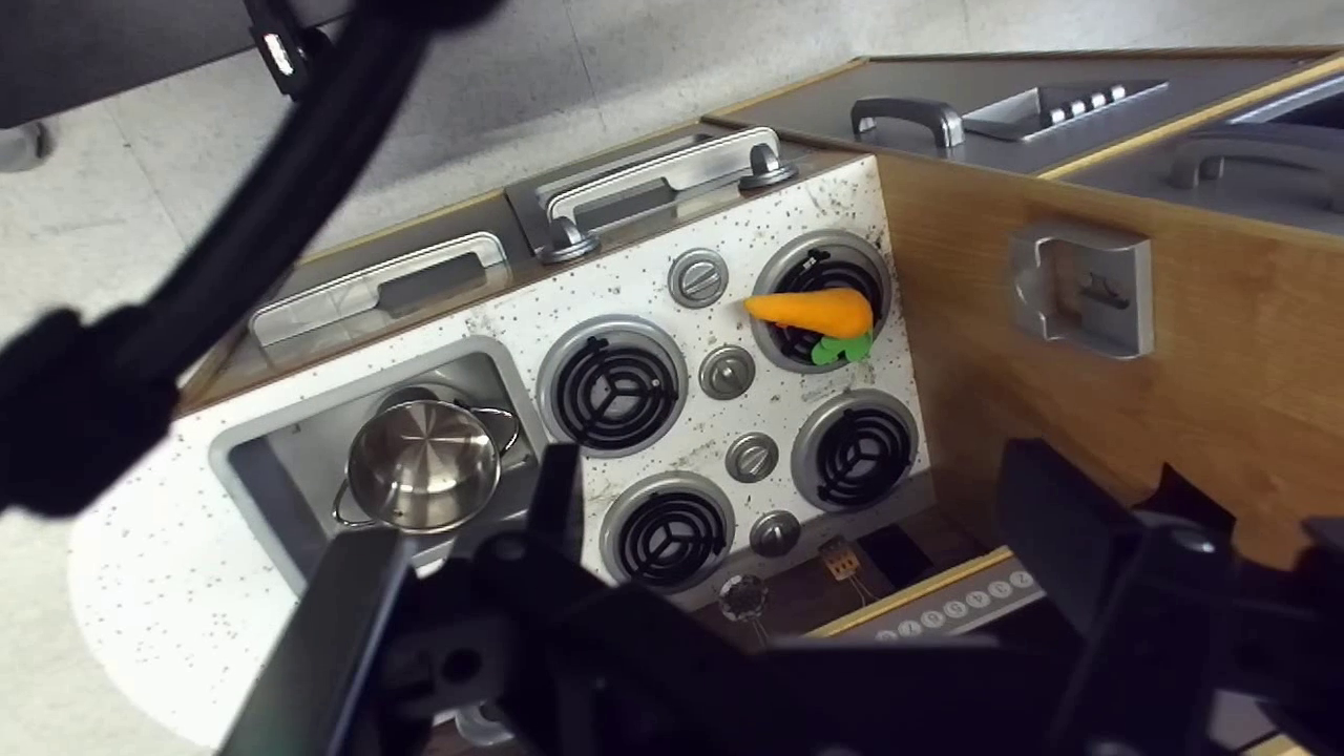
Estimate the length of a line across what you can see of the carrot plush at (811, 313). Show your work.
Actual size ≈ 10.3 cm
Endpoints: (750, 313), (873, 313)
Size in the image = 873 − 750 = 123 px
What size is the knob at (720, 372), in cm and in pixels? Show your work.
Actual size ≈ 5.1 cm
Endpoints: (699, 372), (754, 372)
Size in the image = 754 − 699 = 55 px
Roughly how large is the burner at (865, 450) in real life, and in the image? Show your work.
Actual size ≈ 12.2 cm
Endpoints: (794, 450), (917, 450)
Size in the image = 917 − 794 = 123 px
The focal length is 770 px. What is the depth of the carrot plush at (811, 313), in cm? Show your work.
Depth = focal length × actual size ÷ size in the image = 770 × 10.3 ÷ 123 = 64.5 cm
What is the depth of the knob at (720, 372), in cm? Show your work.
Depth = focal length × actual size ÷ size in the image = 770 × 5.1 ÷ 55 = 71.4 cm
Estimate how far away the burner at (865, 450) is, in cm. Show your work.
Depth = focal length × actual size ÷ size in the image = 770 × 12.2 ÷ 123 = 76.4 cm
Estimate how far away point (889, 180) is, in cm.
65.7
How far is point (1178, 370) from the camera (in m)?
0.440
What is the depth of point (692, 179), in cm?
72.9
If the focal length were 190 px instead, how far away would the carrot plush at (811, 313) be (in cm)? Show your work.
Depth = focal length × actual size ÷ size in the image = 190 × 10.3 ÷ 123 = 15.9 cm
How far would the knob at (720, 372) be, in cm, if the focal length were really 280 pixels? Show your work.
Depth = focal length × actual size ÷ size in the image = 280 × 5.1 ÷ 55 = 26.0 cm
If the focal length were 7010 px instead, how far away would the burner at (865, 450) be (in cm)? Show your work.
Depth = focal length × actual size ÷ size in the image = 7010 × 12.2 ÷ 123 = 695.3 cm
